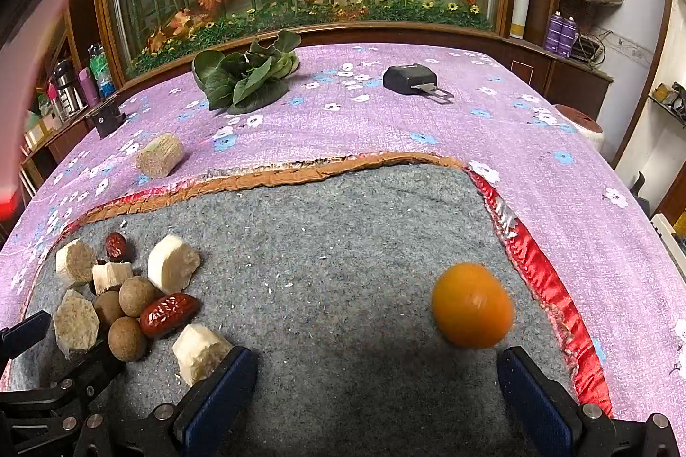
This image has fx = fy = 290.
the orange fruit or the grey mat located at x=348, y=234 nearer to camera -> orange fruit
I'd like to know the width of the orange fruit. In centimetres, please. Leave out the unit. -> 3.0
